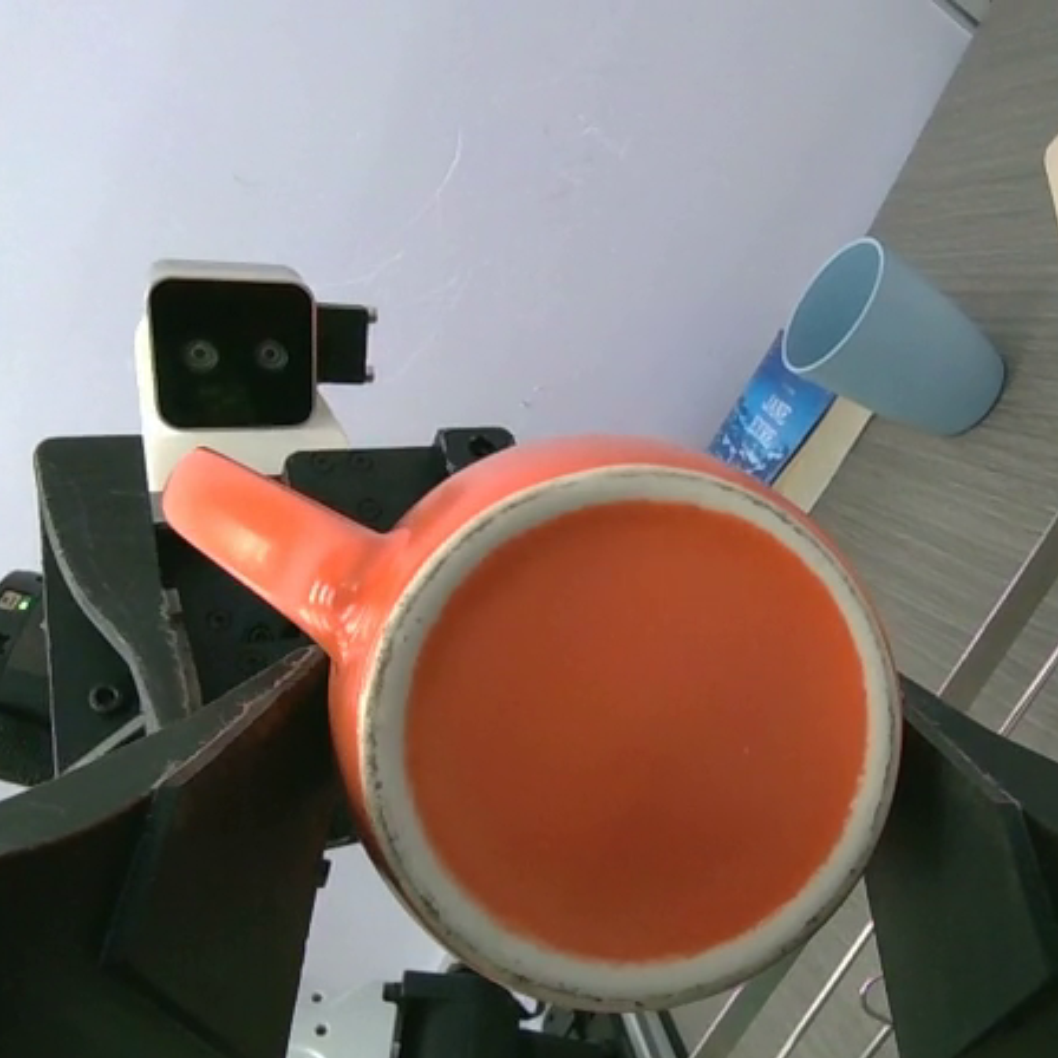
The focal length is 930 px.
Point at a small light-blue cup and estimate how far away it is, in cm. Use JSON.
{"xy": [877, 336], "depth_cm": 45.6}
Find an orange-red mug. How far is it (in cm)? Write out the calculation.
Pixel: (615, 697)
Edge pixels: (347, 789), (801, 514)
Size in the image = √((801 − 347)² + (789 − 514)²) = 531 px
Actual size ≈ 5.5 cm
Distance from the camera = focal length × actual size ÷ size in the image = 930 × 5.5 ÷ 531 = 9.6 cm
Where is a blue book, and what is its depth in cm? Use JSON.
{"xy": [771, 419], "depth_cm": 66.0}
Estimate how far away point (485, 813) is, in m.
0.093
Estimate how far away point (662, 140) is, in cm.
67.5
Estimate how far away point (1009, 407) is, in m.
0.489
